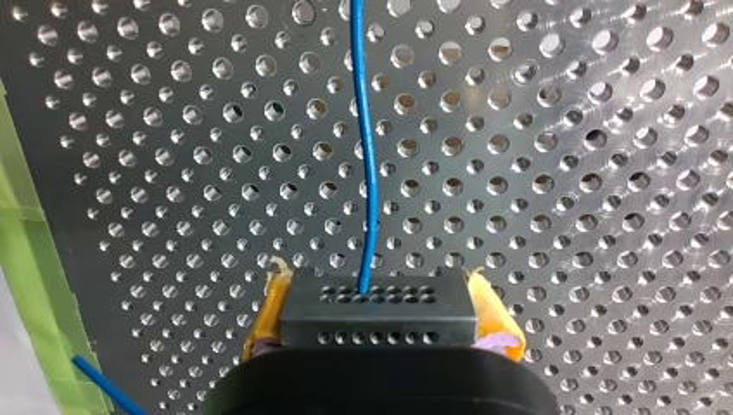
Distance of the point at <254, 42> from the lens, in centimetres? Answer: 22.5
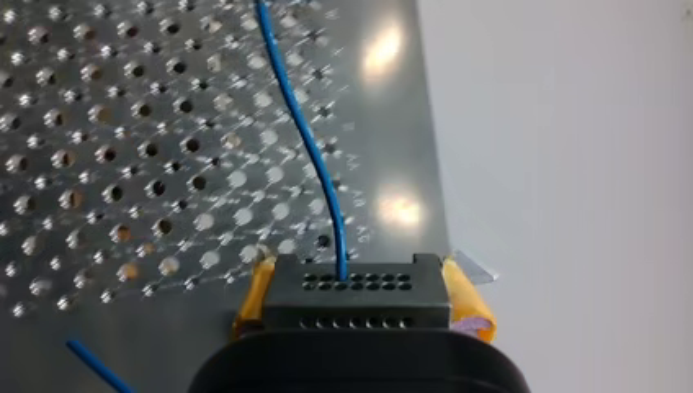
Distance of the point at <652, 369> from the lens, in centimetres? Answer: 33.0
